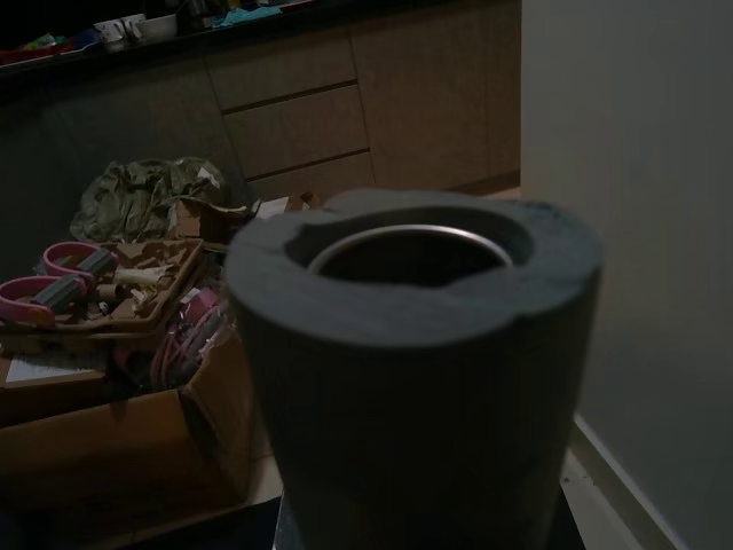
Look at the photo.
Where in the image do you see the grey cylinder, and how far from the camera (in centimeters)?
(418,366), 5.2cm
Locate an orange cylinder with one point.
No orange cylinder in view, so I can't say.
